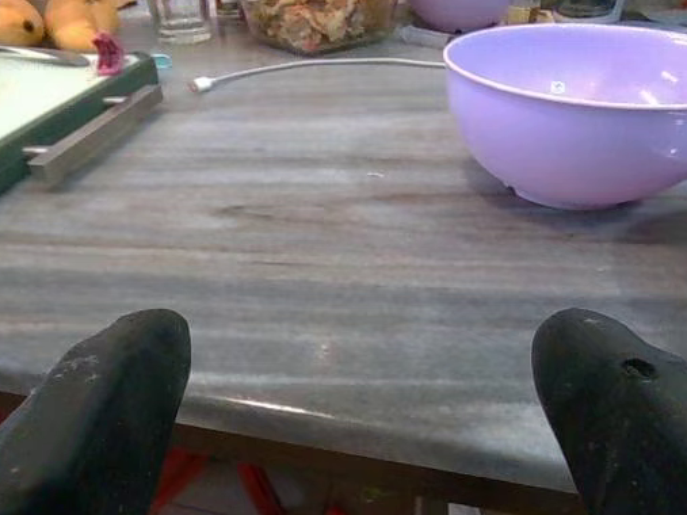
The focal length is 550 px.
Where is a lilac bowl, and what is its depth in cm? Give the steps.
Pixel: (449, 7)
Edge pixels: (412, 8), (506, 8)
Size in the image = 506 - 412 = 94 px
Real size: about 9.4 cm
Depth = focal length * real size / size in the image = 550 * 9.4 / 94 = 55.0 cm
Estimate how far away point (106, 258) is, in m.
0.246
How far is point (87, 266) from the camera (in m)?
0.242
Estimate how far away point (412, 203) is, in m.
0.277
